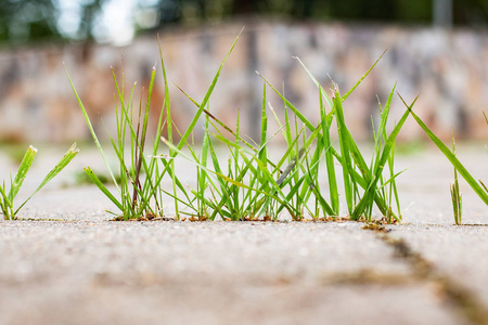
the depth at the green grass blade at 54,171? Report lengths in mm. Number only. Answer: 555
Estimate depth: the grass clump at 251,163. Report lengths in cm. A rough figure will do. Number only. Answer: 52
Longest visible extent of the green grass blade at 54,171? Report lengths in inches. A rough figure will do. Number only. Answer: 2
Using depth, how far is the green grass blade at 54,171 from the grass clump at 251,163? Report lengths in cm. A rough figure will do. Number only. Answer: 12
